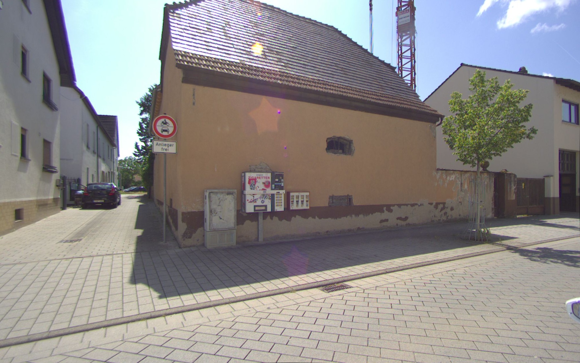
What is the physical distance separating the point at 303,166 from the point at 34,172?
10.7m

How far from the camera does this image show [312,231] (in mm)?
9210

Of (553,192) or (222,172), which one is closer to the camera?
(222,172)

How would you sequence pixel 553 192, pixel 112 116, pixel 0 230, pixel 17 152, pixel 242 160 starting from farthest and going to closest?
pixel 112 116, pixel 553 192, pixel 17 152, pixel 0 230, pixel 242 160

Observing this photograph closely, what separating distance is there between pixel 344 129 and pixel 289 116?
2045 mm

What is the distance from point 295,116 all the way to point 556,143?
676 inches

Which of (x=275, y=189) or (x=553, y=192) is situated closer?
(x=275, y=189)

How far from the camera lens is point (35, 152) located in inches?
461

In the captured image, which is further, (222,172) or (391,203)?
(391,203)

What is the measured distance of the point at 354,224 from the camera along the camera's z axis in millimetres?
10063

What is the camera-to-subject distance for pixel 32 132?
1140cm

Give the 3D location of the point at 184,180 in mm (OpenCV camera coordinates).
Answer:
(-2768, -82, 7637)

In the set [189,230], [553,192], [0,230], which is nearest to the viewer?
[189,230]

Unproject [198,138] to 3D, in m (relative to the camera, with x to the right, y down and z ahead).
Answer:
(-2.37, -1.09, 7.55)

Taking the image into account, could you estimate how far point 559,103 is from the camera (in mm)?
18218

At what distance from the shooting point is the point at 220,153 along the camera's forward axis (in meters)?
7.81

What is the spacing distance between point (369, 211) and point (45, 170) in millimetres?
13708

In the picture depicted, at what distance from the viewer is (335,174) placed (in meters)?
9.63

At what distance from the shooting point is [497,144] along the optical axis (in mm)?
7865

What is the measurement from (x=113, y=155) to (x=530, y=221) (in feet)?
157

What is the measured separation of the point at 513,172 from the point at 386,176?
41.7 feet

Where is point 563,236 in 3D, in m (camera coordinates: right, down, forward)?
(7.96, 1.50, 8.74)

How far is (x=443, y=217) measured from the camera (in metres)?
12.4
